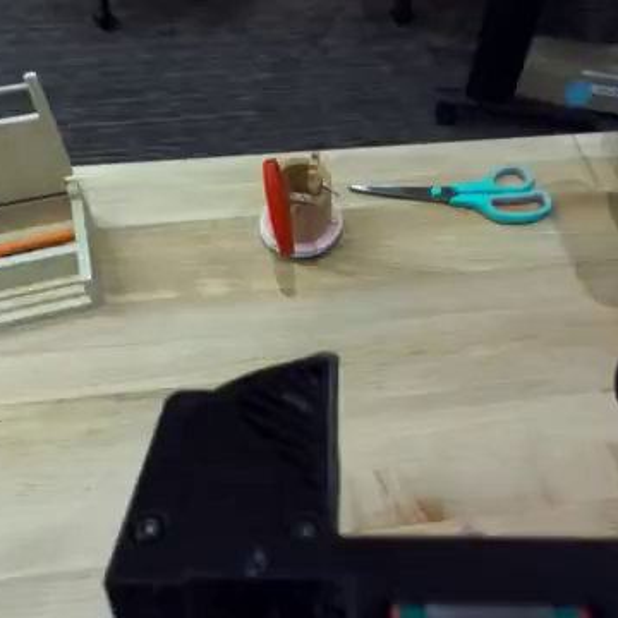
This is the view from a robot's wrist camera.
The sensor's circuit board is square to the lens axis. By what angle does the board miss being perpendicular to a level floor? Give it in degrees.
around 57°
